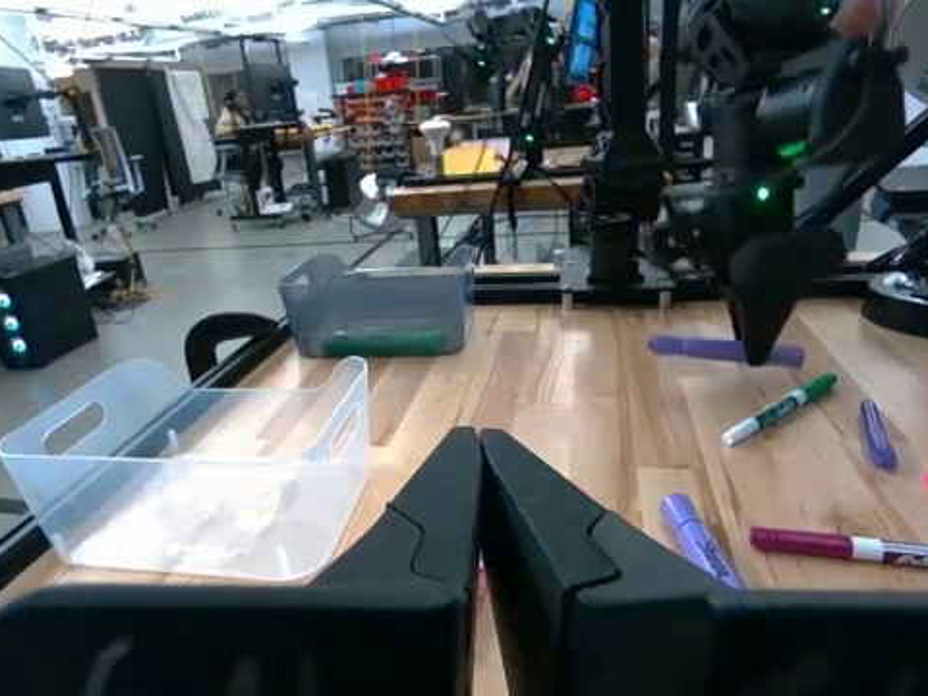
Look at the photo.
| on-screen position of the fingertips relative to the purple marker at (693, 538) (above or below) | above |
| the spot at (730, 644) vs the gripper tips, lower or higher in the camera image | lower |
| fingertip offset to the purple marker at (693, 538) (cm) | right 13.0, down 15.2 and forward 18.4 |
